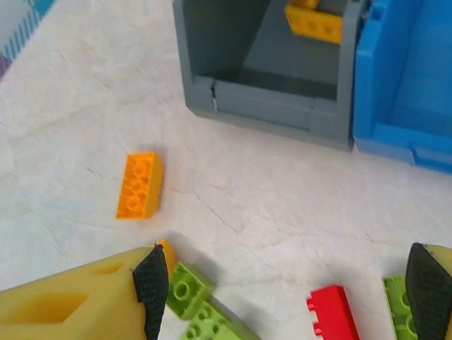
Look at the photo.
Query: width of the orange brick?
Result: 3.9 centimeters
Query: The grey container or the red lego: which one is nearer the camera?
Result: the red lego
Query: Length of the orange brick (longest side)?
Result: 6.3 centimeters
Query: Report the point-to-point distance between the grey container seen at (x=265, y=104) and the orange brick seen at (x=138, y=185).
Result: 15.5 centimeters
